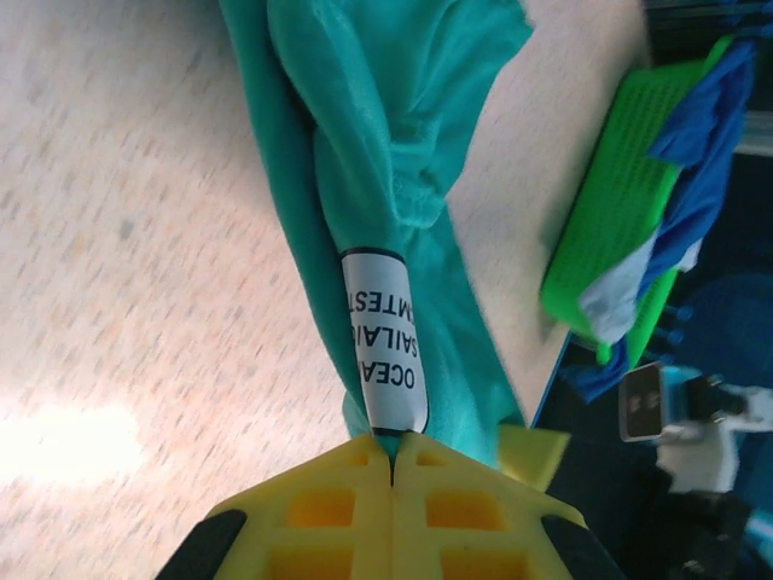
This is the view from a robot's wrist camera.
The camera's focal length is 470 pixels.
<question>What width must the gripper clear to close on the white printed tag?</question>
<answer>13 millimeters</answer>
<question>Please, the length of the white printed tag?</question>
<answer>39 millimeters</answer>
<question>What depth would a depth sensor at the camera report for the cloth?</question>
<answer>115 millimeters</answer>
